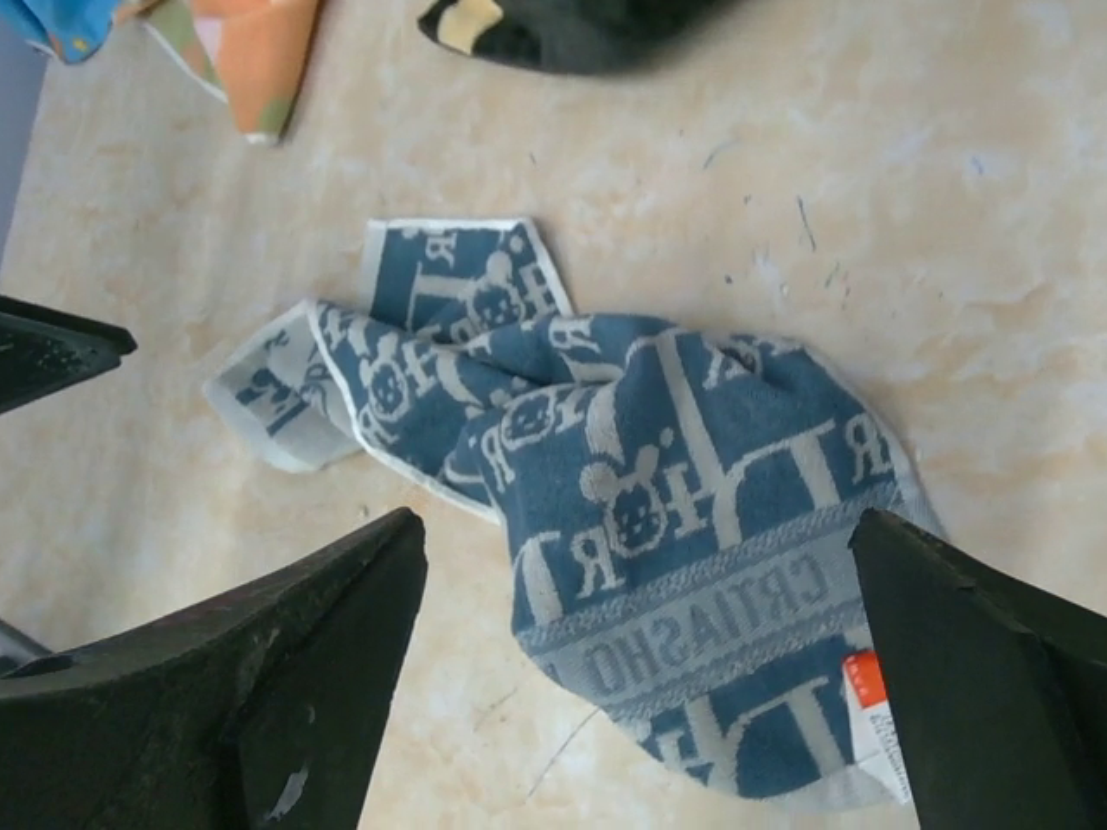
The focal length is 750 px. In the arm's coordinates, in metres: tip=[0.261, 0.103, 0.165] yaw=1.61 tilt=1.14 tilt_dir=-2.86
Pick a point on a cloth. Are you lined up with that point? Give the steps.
Cloth: pixel (677, 459)
Spot straight below the gripper: (830, 548)
Offset right in the picture ≈ -0.045 m
Offset up in the picture ≈ 0.032 m
Picture right, in the arm's axes = (cos(yaw), sin(yaw)) = (cos(1.61), sin(1.61)) = (-0.039, 0.999)
Picture up, in the arm's axes = (-sin(yaw), cos(yaw)) = (-0.999, -0.039)
Move = offset right × picture right + offset up × picture up = -0.045 × (-0.039, 0.999) + 0.032 × (-0.999, -0.039) = (-0.030, -0.046) m
New position = tip + move = (0.261, 0.103) + (-0.030, -0.046) = (0.231, 0.057) m
Distance to move = √((-0.030)² + (-0.046)²) = 0.055 m
Lined up (within 0.02 m)? 0.055 ≥ 0.02, so no
